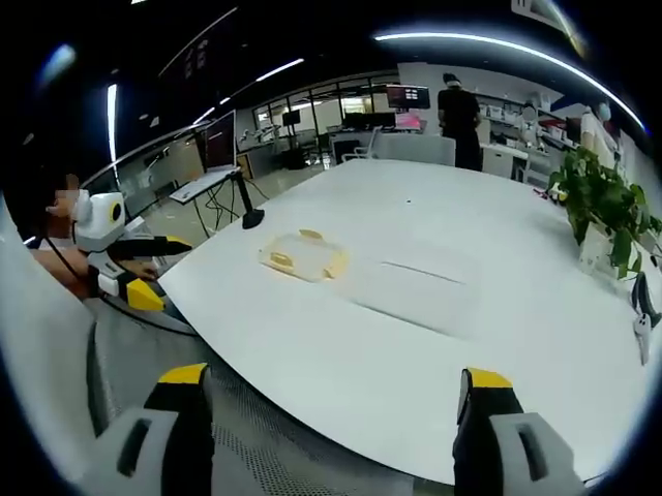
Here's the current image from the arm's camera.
Point (186, 150) lies at roughly 4.2 metres from the camera.
The depth of point (338, 144) is 3.9 metres.
Between point (262, 149) and point (463, 318), the nearer to the camera turns out to be point (463, 318).
The distance from point (186, 150) to point (207, 245) is 5.8 metres.
Of point (207, 245) and point (367, 88), the one sitting further away is point (367, 88).
